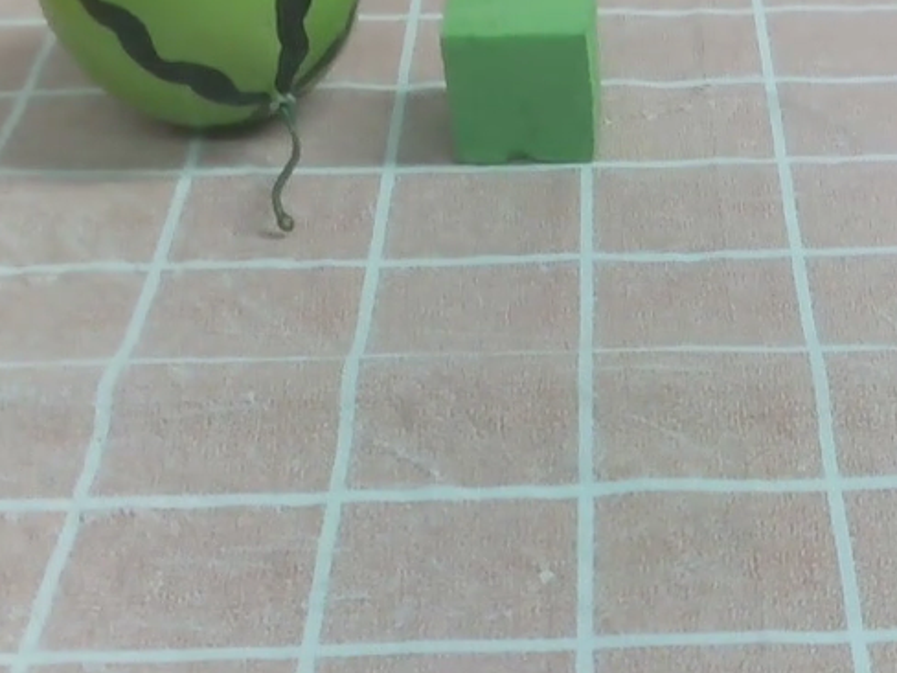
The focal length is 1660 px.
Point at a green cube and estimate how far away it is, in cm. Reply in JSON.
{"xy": [522, 10], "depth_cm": 40.0}
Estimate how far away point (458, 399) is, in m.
0.347
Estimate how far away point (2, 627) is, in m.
0.300
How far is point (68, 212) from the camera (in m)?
0.398
